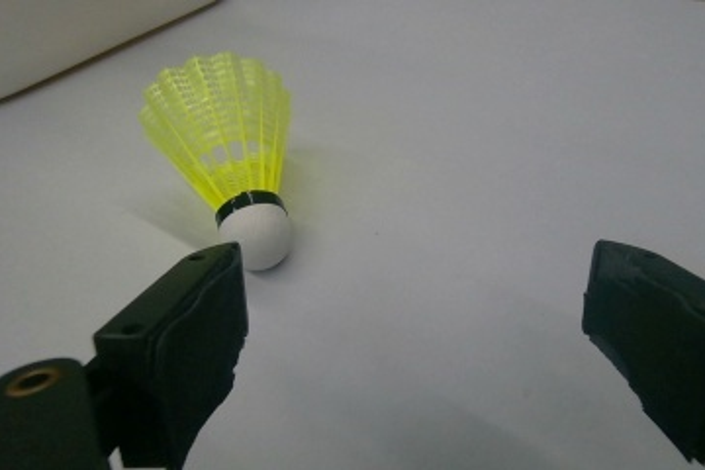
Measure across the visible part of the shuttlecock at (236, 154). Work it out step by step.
True size ≈ 5.1 cm
Edge pixels: (192, 187), (288, 116)
Size in pixels = √((288 − 192)² + (187 − 116)²) = 119 px
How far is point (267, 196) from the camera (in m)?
0.16
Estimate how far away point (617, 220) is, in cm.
17.5
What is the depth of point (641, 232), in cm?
17.0
